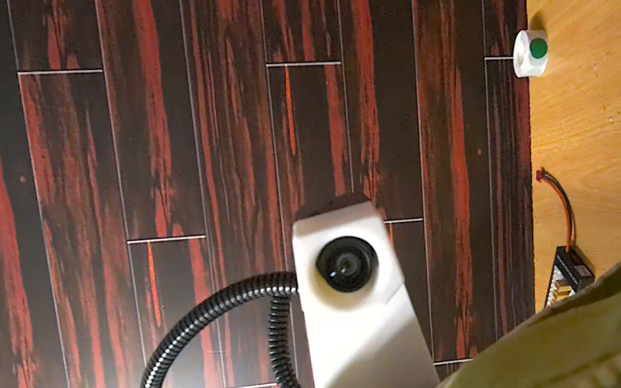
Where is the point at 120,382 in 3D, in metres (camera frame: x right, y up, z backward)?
(-0.287, -0.277, -0.752)

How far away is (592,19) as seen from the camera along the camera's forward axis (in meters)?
0.49

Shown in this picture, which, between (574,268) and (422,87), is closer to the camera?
(574,268)

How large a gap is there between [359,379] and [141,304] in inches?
25.97

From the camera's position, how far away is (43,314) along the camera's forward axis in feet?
2.49

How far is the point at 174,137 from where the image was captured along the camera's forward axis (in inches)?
29.80

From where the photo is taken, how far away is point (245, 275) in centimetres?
74.7

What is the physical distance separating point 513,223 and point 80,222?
2.189 ft

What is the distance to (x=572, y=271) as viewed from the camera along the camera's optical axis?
0.51 m

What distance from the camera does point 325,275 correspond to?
0.16m

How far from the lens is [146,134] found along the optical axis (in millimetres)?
759

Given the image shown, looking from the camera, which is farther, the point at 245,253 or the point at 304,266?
the point at 245,253

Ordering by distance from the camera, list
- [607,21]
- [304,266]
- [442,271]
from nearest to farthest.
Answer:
[304,266], [607,21], [442,271]

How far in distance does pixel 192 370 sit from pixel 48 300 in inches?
8.93

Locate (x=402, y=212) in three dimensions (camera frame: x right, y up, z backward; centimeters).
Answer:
(15.1, -2.9, -74.1)

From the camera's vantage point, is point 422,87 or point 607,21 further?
point 422,87

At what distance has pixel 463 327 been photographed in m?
0.73

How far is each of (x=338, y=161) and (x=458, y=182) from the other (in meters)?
0.20

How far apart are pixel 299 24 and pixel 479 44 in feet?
0.91

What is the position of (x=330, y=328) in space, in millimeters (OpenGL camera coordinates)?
(8, -44, -159)

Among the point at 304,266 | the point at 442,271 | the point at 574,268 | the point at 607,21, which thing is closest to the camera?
the point at 304,266

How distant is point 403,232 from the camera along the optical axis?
2.427 ft

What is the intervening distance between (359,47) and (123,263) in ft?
1.54
